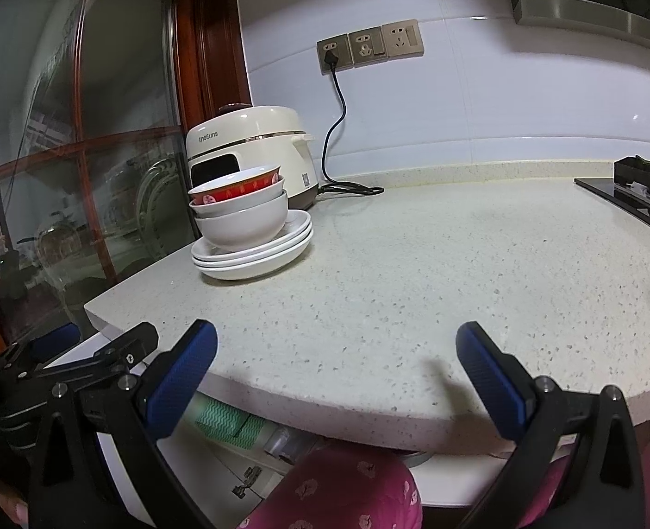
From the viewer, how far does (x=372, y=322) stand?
7.48 inches

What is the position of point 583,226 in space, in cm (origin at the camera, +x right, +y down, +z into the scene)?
(29.9, -3.8, 23.0)

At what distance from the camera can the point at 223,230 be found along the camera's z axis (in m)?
0.29

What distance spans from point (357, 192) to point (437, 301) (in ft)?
1.56

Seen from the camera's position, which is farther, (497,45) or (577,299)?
(497,45)

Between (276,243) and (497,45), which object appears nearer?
(276,243)

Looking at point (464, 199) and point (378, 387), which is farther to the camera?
point (464, 199)

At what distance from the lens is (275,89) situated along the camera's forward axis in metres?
0.65

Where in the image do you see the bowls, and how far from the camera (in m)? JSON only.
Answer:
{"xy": [240, 221], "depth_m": 0.283}

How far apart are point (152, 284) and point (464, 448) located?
0.39 metres

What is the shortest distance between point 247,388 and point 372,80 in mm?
643

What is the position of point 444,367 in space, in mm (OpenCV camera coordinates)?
(62, 56, 136)

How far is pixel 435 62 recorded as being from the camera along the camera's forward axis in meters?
0.47

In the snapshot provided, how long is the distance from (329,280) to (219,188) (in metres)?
0.14

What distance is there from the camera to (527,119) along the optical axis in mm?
438

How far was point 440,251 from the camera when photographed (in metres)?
0.27

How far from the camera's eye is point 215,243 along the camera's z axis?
0.990 feet

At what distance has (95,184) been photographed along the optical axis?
447 mm
